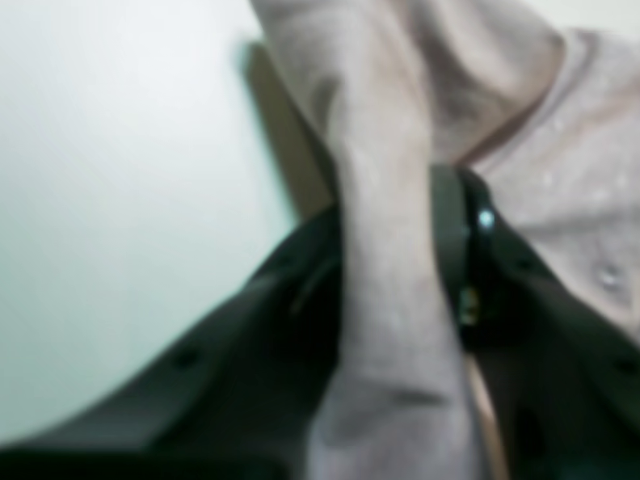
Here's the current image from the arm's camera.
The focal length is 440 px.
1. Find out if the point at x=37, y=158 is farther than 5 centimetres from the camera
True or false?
true
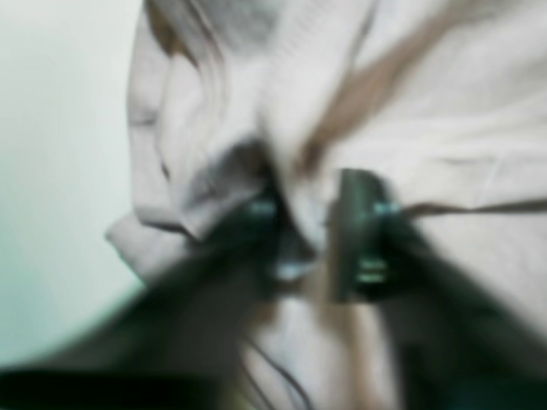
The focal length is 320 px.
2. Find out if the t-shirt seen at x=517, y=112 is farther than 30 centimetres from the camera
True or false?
false
